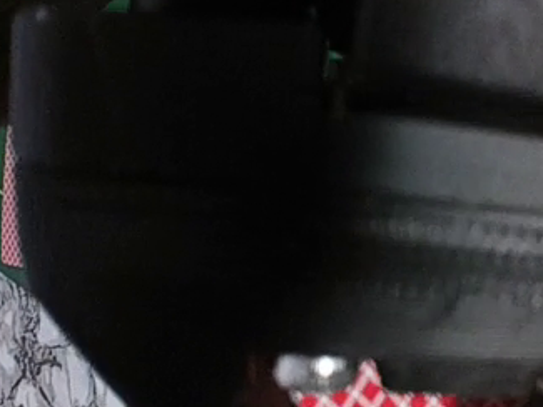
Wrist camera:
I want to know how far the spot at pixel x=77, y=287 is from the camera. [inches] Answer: 1.4
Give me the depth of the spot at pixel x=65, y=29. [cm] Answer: 3.1
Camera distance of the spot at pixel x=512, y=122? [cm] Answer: 3.0
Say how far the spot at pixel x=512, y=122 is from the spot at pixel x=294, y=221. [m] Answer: 0.014
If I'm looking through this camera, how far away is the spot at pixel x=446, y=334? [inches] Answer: 1.3
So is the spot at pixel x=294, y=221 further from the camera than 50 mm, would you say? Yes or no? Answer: No
